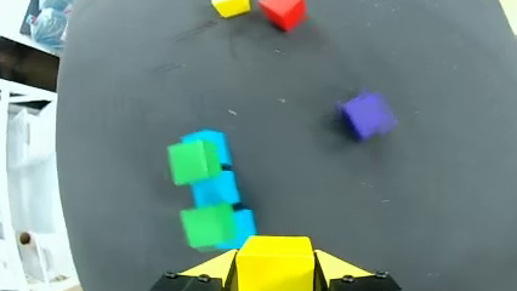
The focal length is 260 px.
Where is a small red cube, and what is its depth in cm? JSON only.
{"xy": [283, 6], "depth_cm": 20.3}
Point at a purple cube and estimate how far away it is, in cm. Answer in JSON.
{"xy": [369, 115], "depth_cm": 18.6}
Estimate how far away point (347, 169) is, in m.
0.217
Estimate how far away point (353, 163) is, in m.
0.217
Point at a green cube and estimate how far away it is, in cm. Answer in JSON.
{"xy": [208, 224], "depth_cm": 18.1}
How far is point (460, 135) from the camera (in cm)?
19.4
